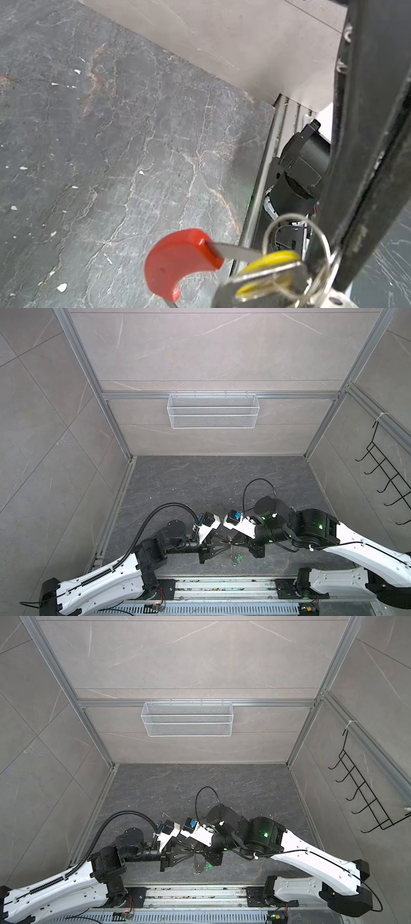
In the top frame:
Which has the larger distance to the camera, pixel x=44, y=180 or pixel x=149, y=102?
pixel x=149, y=102
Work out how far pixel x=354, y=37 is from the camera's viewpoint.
approximately 6.9 centimeters
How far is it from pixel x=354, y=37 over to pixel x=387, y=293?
approximately 48.6 centimeters
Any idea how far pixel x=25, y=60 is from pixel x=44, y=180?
approximately 21.4 centimeters
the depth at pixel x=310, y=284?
approximately 7.7 centimeters
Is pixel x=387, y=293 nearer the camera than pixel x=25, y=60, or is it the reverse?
pixel x=387, y=293
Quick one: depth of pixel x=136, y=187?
approximately 44.4 centimeters
